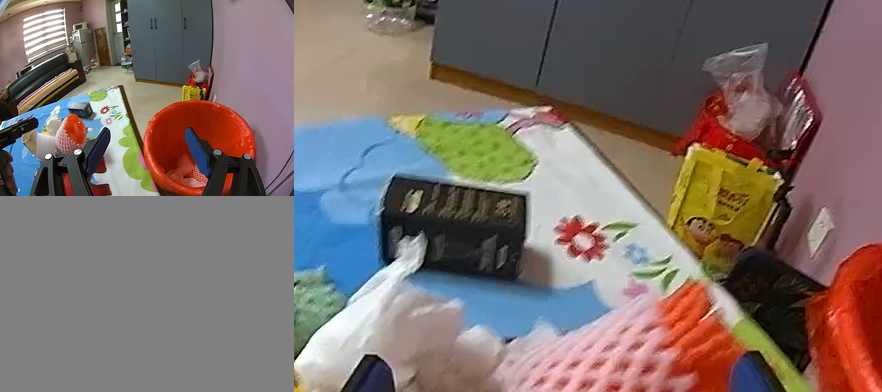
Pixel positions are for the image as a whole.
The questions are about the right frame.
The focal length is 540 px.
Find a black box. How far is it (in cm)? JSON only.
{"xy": [454, 226], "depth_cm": 29.2}
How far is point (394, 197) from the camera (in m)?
0.295
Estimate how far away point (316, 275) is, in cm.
24.6
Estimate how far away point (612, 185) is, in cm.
42.7
